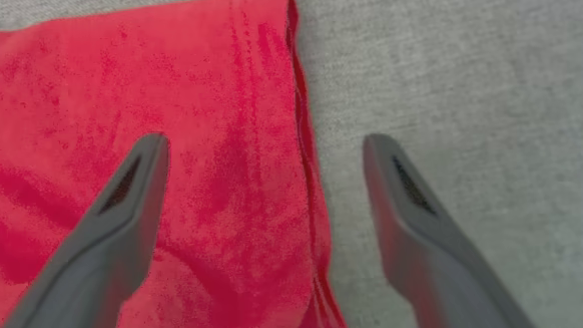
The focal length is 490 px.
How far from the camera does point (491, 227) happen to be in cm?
14.2

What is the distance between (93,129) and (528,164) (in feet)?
0.41

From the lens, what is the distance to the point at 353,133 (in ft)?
0.48

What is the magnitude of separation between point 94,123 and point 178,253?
0.05m

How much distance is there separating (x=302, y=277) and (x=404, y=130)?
0.167ft

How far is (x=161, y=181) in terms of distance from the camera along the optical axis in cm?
9.9

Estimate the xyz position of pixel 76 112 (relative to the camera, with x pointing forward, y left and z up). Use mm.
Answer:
(144, 65, 15)

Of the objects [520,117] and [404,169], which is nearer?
[404,169]

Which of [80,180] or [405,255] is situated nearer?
[405,255]

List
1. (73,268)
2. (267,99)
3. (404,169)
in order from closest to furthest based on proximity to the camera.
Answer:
(73,268) < (404,169) < (267,99)

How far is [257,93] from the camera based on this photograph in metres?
0.14

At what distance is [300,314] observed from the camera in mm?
133

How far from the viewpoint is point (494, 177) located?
0.14 metres

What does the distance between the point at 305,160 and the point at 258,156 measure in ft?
0.04

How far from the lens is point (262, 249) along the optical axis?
13.8 centimetres

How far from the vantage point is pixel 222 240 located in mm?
140

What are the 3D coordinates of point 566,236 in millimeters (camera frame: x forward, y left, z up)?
(140, -75, -19)

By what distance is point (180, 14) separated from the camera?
137mm

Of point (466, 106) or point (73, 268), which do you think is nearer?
point (73, 268)

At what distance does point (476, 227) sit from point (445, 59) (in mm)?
48

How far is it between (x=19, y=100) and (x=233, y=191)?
0.07m

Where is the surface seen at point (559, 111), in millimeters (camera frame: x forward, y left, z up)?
(140, -74, 15)

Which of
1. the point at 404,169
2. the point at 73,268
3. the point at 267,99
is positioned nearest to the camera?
the point at 73,268
